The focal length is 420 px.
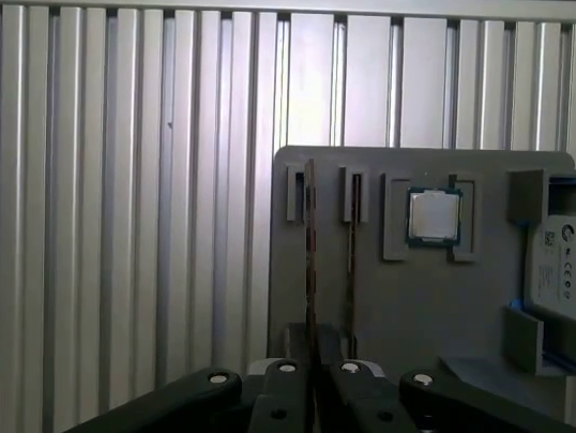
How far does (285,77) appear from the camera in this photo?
0.942 feet

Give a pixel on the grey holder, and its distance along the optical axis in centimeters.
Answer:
(418,310), 29.0 centimeters

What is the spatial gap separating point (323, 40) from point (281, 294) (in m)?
0.175

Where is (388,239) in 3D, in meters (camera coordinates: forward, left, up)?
(0.278, -0.065, -0.015)

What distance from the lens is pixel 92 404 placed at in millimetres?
293

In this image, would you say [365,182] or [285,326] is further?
[285,326]

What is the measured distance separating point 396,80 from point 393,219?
0.314 ft

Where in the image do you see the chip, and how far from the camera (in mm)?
(434, 215), 275 mm

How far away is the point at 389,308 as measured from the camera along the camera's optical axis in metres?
0.289

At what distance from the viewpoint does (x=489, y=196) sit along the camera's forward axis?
28.7 centimetres

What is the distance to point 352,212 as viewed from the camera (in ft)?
0.895

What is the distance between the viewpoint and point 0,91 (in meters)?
0.282

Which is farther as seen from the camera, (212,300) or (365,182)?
(212,300)

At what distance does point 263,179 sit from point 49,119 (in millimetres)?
155

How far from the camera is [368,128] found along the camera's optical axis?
28.9cm

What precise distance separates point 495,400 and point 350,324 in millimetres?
190

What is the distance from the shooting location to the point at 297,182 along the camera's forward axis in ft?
0.911

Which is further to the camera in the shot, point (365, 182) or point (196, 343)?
point (196, 343)

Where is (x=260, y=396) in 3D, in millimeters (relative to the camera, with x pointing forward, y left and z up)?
(97, 6, -41)
